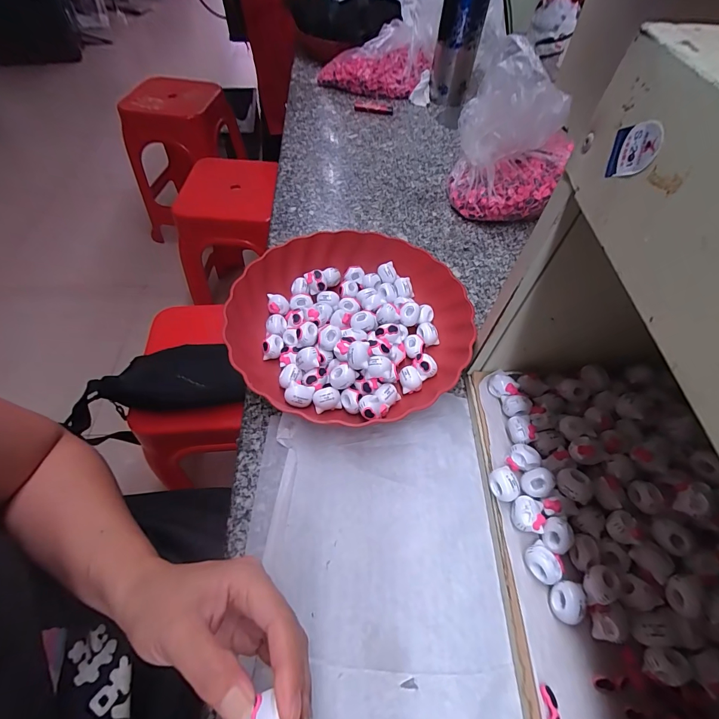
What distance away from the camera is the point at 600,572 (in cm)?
25.1

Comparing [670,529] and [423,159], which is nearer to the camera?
[670,529]

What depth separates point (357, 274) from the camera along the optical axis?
1.421 ft

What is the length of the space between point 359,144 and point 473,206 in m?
0.269

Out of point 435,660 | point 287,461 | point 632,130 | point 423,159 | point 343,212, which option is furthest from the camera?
point 423,159

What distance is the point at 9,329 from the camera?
4.505ft

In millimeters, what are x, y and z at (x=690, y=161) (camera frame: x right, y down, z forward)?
(120, -72, 133)

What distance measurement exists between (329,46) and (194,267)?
697mm

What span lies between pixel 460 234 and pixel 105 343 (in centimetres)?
144.5

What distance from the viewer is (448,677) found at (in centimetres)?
24.6

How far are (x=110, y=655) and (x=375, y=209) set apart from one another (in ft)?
1.839

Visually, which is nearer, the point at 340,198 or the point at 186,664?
the point at 186,664

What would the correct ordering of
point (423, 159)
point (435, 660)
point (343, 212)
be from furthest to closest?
1. point (423, 159)
2. point (343, 212)
3. point (435, 660)

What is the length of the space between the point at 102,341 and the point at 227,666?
1.580m

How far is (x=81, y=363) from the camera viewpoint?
1.418 metres

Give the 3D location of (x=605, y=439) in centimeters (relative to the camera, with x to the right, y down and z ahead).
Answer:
(20.4, 6.7, 30.3)

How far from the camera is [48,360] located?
1.388 metres

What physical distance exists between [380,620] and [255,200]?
1.034 meters

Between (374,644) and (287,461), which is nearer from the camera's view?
(374,644)

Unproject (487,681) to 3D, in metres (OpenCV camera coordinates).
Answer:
(0.086, 0.217, 0.246)

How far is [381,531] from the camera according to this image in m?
0.294

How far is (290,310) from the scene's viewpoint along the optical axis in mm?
403

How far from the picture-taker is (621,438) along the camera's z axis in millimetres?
300
